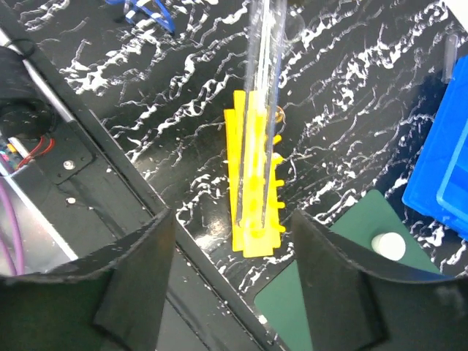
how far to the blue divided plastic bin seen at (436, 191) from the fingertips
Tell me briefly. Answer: 44.0 centimeters.
